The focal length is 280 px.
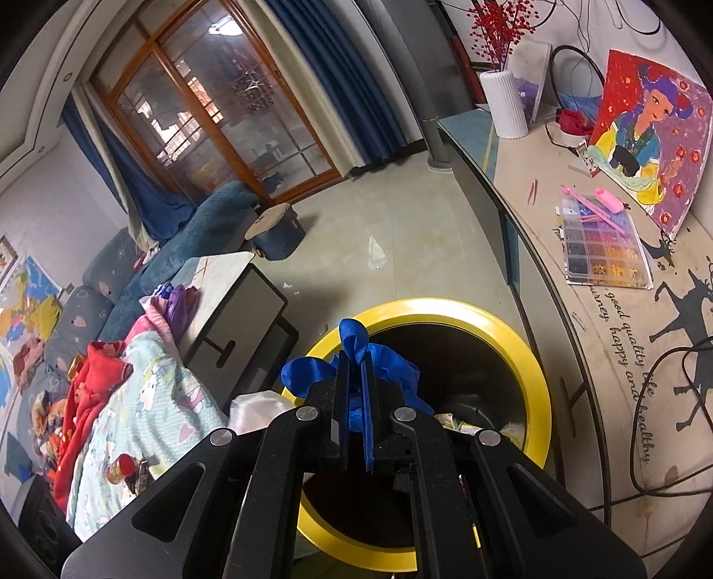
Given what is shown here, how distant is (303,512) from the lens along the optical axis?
0.612ft

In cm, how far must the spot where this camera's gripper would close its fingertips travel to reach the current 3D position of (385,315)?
17.3

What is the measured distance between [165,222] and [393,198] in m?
2.03

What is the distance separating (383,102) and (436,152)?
499mm

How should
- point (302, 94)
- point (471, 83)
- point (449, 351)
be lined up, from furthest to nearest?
point (302, 94) → point (471, 83) → point (449, 351)

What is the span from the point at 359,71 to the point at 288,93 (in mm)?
630

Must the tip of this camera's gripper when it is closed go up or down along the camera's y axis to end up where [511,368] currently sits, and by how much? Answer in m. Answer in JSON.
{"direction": "down", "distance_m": 0.030}

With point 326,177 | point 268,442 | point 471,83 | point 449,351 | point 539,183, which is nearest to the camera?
point 268,442

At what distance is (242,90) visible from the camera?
1642mm

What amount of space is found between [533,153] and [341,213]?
1300mm

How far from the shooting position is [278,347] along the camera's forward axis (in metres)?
1.05

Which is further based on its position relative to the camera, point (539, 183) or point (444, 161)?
point (444, 161)

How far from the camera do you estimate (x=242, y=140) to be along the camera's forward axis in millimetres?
1980

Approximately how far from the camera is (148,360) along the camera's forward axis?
404 mm

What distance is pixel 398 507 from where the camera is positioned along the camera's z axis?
0.32 m

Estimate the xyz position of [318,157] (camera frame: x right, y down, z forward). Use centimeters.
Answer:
(-29.7, -112.4, 207.4)

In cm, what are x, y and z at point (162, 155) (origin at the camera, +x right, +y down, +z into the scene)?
(-192.6, -137.1, 198.3)

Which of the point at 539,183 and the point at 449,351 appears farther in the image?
the point at 539,183

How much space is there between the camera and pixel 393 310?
0.30 m

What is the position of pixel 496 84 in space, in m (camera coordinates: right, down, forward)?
(0.358, -0.524, 0.467)

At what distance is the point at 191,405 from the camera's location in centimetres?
29.6

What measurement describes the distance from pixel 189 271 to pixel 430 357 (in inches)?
45.72

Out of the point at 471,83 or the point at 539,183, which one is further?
the point at 471,83

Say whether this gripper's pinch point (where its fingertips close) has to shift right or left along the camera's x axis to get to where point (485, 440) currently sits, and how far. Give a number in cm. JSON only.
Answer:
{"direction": "right", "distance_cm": 3.6}

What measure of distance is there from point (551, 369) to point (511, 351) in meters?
0.29

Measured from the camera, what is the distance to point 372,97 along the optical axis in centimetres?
143.9

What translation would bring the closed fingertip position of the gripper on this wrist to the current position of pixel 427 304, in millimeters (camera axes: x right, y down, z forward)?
(74, -24, 148)
